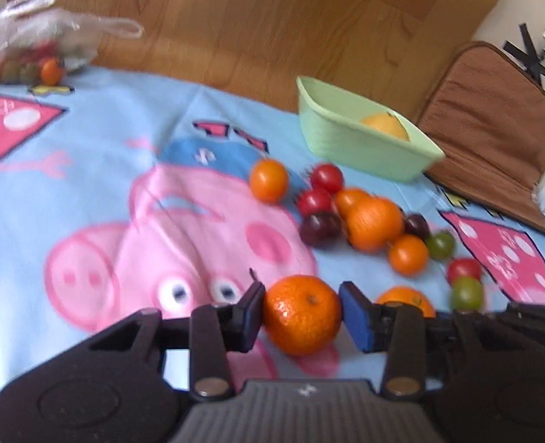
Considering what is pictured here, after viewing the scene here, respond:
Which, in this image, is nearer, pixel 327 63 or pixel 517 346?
pixel 517 346

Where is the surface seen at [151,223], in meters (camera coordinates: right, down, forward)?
(-0.072, 0.001, 0.183)

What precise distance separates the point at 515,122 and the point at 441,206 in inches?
12.41

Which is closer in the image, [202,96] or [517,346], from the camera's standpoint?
[517,346]

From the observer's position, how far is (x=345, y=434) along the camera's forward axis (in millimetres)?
45

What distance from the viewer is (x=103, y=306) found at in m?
0.137

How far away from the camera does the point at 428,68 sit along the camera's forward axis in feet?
1.393

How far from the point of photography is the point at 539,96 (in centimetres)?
41.3

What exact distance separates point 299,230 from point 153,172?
0.112 metres

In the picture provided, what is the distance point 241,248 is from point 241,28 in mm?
346

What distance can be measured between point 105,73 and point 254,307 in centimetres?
37.0

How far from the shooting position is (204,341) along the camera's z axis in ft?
0.263

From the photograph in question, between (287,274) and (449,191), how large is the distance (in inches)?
12.28

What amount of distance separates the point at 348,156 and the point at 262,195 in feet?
0.456

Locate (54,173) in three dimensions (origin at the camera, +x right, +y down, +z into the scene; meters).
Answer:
(-0.153, -0.032, 0.188)

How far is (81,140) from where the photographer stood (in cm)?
22.4

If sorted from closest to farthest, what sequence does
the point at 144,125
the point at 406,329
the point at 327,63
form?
the point at 406,329 < the point at 144,125 < the point at 327,63

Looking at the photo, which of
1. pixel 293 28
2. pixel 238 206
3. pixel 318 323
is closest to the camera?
pixel 318 323

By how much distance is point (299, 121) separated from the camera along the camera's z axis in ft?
1.258

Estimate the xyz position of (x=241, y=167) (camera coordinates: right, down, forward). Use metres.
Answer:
(-0.026, -0.044, 0.263)

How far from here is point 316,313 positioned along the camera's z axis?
5.09 inches

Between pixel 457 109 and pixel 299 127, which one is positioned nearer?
pixel 299 127

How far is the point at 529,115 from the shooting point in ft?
1.439
